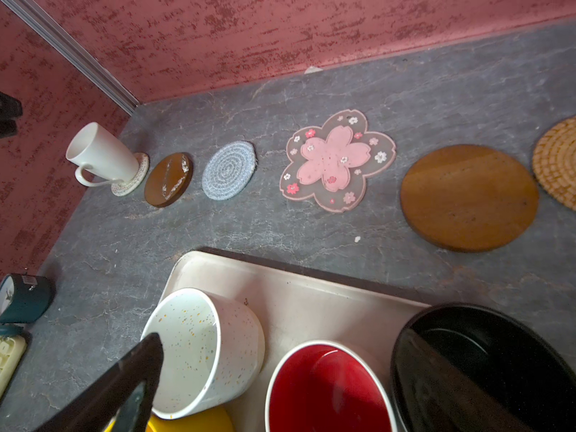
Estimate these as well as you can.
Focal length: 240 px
closer one? the spot at pixel (x=296, y=150) / the spot at pixel (x=410, y=196)
[A] the spot at pixel (x=296, y=150)
[B] the spot at pixel (x=410, y=196)
B
closer one? the spot at pixel (x=478, y=339) / the spot at pixel (x=264, y=163)
[A] the spot at pixel (x=478, y=339)
[B] the spot at pixel (x=264, y=163)
A
closer one? the spot at pixel (x=276, y=413) / the spot at pixel (x=435, y=180)
[A] the spot at pixel (x=276, y=413)
[B] the spot at pixel (x=435, y=180)
A
Distance between the spot at pixel (x=264, y=163) and the spot at pixel (x=559, y=174) please
[A] 32.6 cm
[B] 99.2 cm
[C] 56.9 cm
A
Tell me the distance from the viewpoint to the spot at pixel (x=559, y=174).
[A] 38.6 cm
[B] 23.2 cm
B
